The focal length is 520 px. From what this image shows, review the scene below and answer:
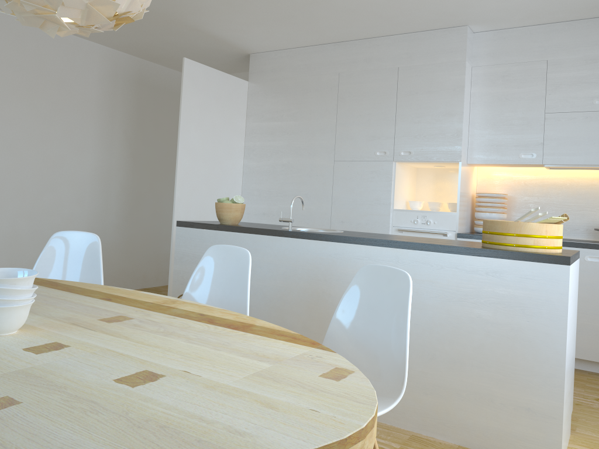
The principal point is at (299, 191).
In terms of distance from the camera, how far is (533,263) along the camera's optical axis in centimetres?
235

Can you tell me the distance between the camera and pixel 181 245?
3.51 m

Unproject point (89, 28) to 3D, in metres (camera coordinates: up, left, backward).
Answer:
(0.50, 0.65, -1.59)

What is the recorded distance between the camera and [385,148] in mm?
4701

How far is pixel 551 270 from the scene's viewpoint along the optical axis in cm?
231

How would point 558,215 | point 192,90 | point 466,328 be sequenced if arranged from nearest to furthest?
point 466,328
point 558,215
point 192,90

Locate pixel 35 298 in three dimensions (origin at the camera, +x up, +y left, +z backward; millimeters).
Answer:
(-373, 921, -1809)

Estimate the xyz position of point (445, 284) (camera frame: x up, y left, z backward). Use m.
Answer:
(-0.46, -0.72, -2.56)

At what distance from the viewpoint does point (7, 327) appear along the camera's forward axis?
4.34 feet

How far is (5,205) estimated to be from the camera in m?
4.77

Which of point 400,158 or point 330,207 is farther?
point 330,207

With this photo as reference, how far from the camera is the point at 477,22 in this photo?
14.1 feet

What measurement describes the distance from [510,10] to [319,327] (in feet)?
9.39

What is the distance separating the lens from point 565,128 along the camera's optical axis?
13.5 ft

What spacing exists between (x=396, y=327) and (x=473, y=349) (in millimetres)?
889

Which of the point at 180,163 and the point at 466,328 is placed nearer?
the point at 466,328

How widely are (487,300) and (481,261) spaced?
0.60 feet

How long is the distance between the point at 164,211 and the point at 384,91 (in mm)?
3200

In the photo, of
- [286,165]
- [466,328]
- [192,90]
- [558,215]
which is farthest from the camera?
[286,165]

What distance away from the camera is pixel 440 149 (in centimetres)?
443

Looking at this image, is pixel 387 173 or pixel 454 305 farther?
pixel 387 173

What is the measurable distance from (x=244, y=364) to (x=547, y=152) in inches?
146

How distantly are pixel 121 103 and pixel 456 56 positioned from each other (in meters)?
3.63
